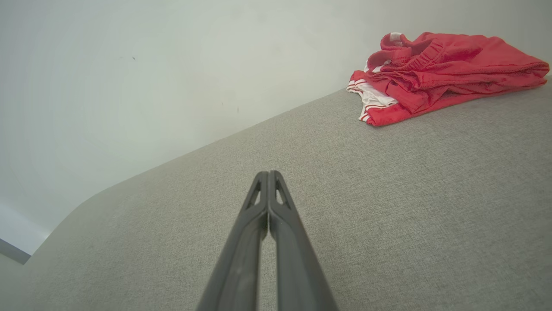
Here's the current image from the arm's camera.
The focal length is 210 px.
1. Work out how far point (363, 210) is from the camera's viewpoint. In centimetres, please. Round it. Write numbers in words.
twenty centimetres
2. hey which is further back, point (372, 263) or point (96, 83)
point (96, 83)
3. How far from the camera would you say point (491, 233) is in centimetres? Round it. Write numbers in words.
fifteen centimetres
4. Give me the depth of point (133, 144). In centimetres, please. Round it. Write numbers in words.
seventy-one centimetres
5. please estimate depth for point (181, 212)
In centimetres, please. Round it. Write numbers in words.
thirty-one centimetres
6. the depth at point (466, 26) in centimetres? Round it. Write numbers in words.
fifty-four centimetres
